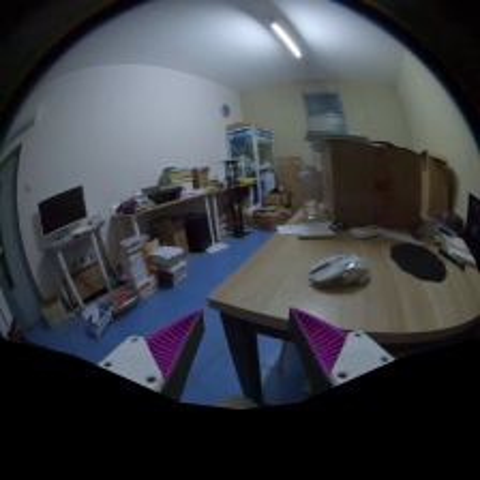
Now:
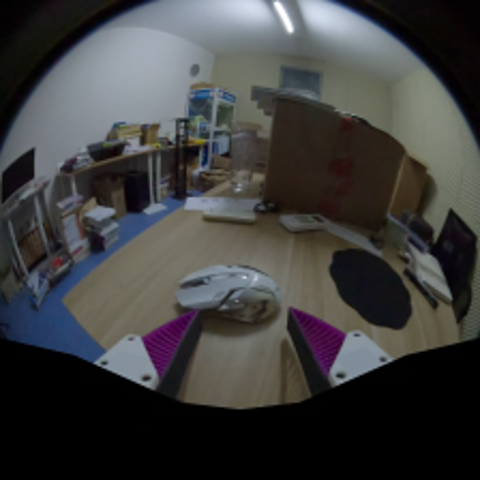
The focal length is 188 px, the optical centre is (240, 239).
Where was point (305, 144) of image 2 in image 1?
[356, 173]
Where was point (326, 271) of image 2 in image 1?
[389, 257]
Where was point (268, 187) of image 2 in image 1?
[335, 211]
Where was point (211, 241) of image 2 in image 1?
[311, 250]
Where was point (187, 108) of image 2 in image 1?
[229, 149]
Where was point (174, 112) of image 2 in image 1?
[217, 155]
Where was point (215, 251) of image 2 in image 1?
[318, 255]
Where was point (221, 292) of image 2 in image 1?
[341, 266]
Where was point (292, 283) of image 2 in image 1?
[371, 265]
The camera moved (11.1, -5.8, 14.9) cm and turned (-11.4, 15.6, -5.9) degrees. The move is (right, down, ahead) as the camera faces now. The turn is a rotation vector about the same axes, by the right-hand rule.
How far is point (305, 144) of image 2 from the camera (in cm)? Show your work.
Same point in image 1: (356, 173)
Lens distortion: too large to triangulate
Depth ≈ 42.2 cm
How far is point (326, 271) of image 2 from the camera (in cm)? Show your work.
Same point in image 1: (389, 257)
Lens distortion: too large to triangulate
Depth ≈ 30.0 cm
